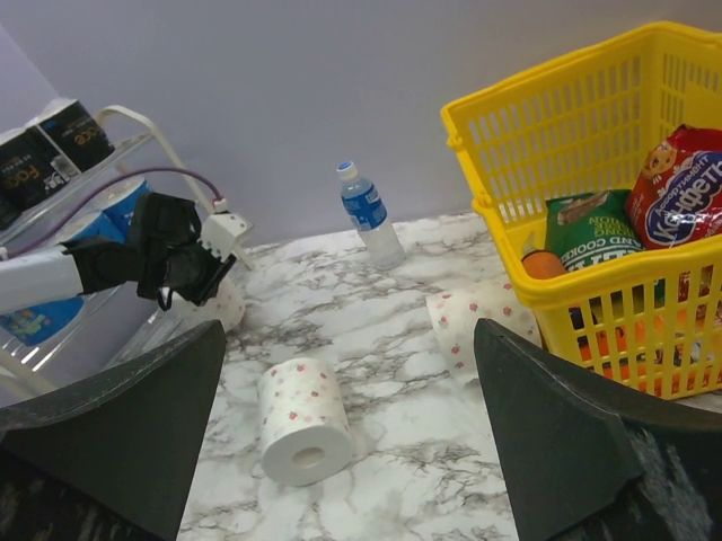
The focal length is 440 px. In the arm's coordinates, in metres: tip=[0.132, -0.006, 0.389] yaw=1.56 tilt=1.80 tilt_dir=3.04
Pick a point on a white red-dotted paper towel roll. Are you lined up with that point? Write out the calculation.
White red-dotted paper towel roll: at (307, 445)
Where the gripper would land if lowered straight down: below the image
Offset right in the image ≈ -0.188 m
Offset up in the image ≈ 0.185 m
Image right, in the arm's axes = (cos(yaw), sin(yaw)) = (cos(1.56), sin(1.56)) = (0.011, 1.000)
Image up, in the arm's axes = (-sin(yaw), cos(yaw)) = (-1.000, 0.011)
Move = offset right × image right + offset up × image up = -0.188 × (0.011, 1.000) + 0.185 × (-1.000, 0.011) = (-0.187, -0.186) m
New position = tip + move = (0.132, -0.006) + (-0.187, -0.186) = (-0.055, -0.192) m
Distance to move = √((-0.187)² + (-0.186)²) = 0.264 m
Lined up (within 0.02 m)? 0.264 ≥ 0.02, so no
